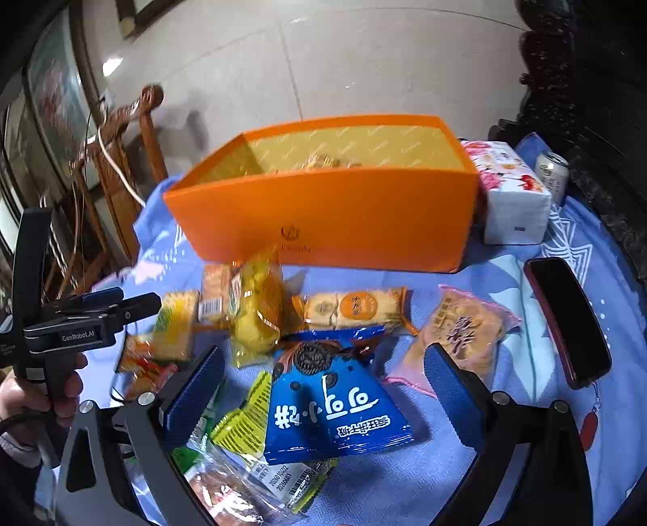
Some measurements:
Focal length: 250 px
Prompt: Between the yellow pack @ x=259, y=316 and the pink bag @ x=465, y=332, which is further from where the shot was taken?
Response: The yellow pack

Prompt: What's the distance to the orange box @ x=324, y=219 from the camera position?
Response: Roughly 225 mm

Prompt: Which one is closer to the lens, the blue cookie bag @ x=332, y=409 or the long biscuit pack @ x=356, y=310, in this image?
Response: The blue cookie bag

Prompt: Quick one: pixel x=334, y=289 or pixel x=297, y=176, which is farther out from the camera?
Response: Pixel x=334, y=289

